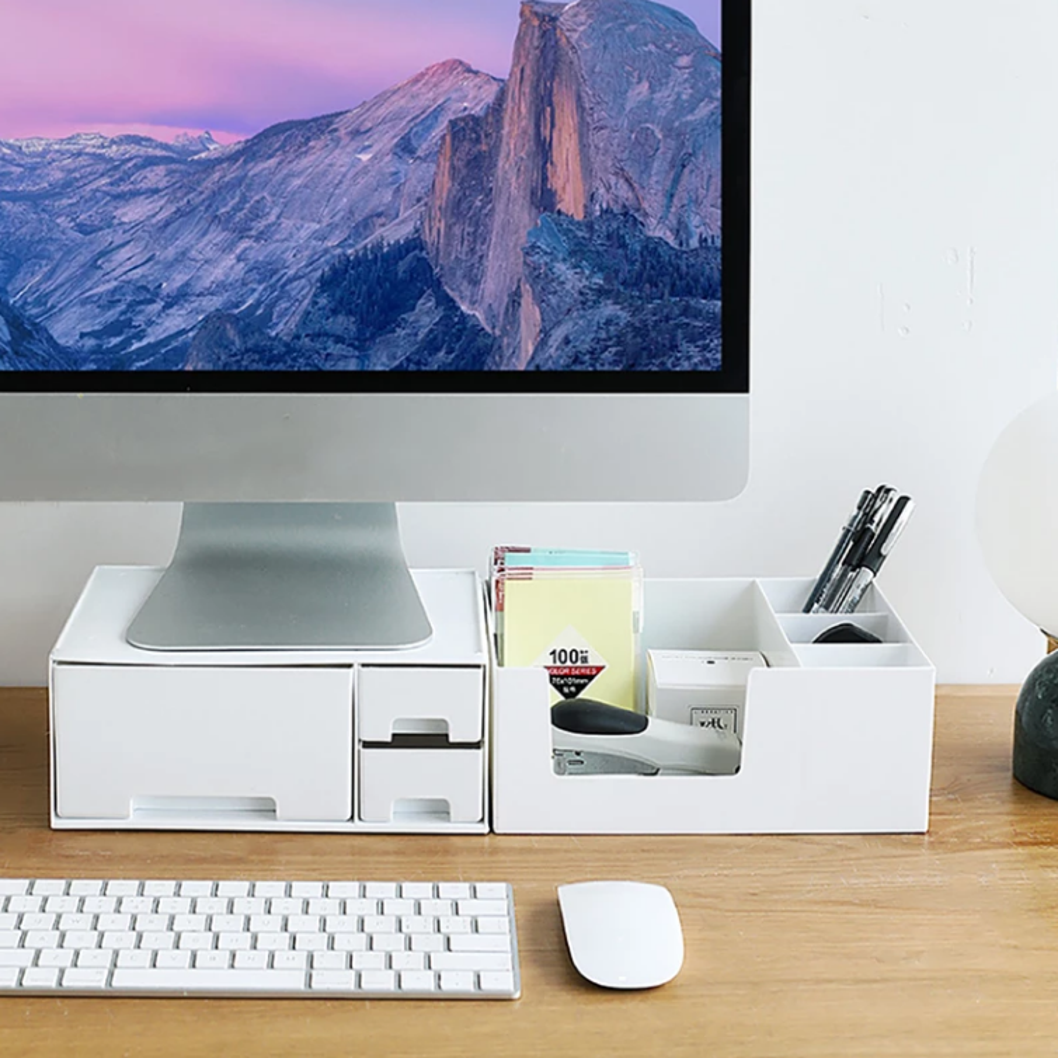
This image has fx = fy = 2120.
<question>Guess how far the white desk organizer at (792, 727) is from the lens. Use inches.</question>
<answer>44.7 inches</answer>
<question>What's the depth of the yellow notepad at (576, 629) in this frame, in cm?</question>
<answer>120.4 centimetres</answer>
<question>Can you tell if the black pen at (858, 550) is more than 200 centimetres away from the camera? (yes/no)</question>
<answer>No</answer>
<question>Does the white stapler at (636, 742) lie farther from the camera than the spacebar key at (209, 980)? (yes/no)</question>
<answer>Yes</answer>
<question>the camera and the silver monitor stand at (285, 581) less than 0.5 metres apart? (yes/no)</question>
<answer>No</answer>
